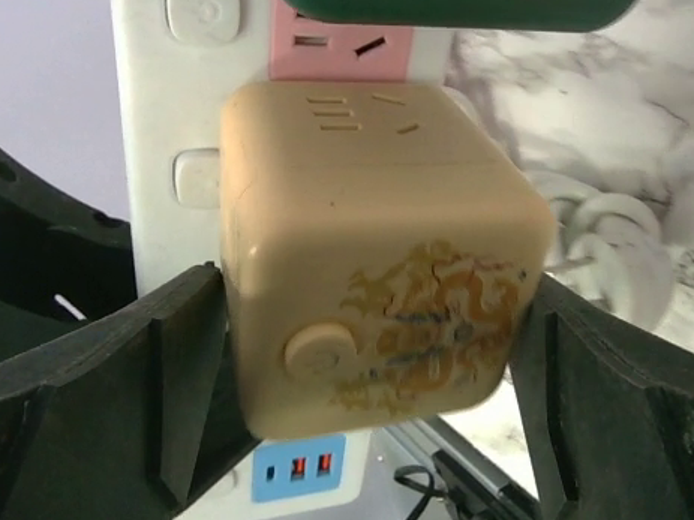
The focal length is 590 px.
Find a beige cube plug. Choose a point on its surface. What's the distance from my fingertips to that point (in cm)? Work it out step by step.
Where the fingertips would meet: pixel (362, 280), depth ≈ 14.9 cm
Beige cube plug: pixel (387, 240), depth ≈ 9.8 cm
Forward = object depth − fingertip depth = 9.8 − 14.9 = -5.1 cm
Right of the fingertips ≈ 0.6 cm
Down from the fingertips ≈ -1.3 cm
Straight-line distance = √(forward² + right² + down²) = √((-5.1)² + 0.6² + (-1.3)²) = 5.3 cm
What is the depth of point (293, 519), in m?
0.674
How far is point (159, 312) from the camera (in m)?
0.111
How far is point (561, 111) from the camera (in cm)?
23.1
